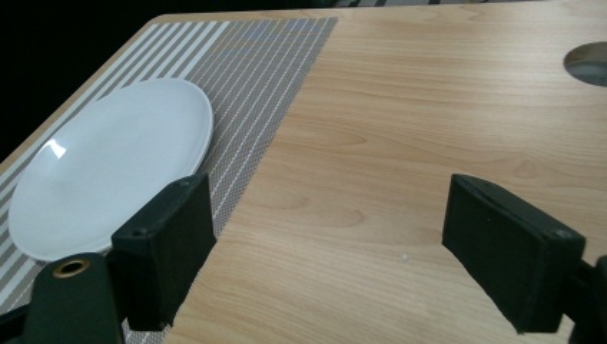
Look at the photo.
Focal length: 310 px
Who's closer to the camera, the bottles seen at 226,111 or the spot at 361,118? Not in frame.
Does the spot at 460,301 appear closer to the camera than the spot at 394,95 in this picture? Yes.
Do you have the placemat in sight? Yes.
